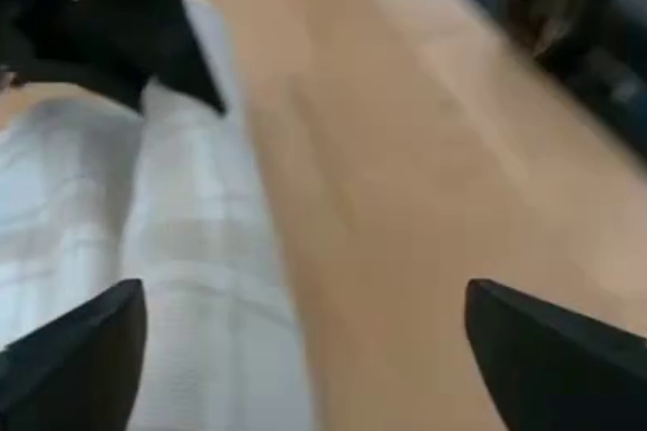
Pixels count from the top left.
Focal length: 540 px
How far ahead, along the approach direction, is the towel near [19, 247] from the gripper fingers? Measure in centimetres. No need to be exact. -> approx. 12 centimetres
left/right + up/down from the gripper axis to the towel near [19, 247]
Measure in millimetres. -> left by 115 millimetres, down by 38 millimetres
